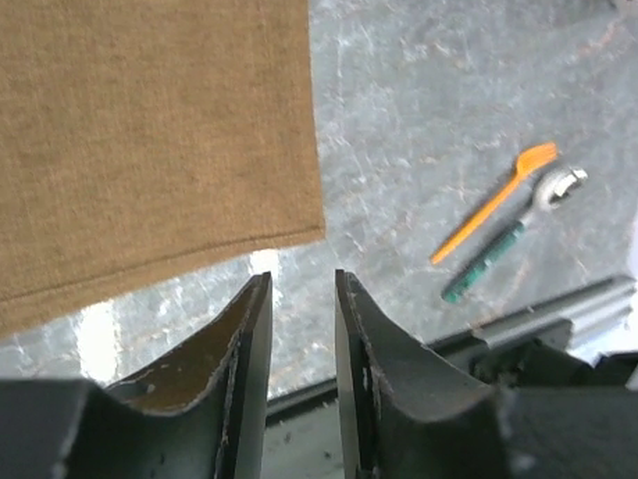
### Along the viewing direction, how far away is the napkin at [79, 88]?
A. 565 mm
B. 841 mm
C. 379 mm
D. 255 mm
D

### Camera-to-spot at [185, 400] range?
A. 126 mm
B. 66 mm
B

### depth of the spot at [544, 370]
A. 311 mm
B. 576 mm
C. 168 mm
B

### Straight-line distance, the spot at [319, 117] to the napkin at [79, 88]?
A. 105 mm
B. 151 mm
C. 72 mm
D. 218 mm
B

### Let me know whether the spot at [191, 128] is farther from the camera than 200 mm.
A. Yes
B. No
A

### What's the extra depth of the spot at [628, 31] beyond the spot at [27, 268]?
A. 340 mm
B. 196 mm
A

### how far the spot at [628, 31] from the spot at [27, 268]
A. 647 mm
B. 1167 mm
A

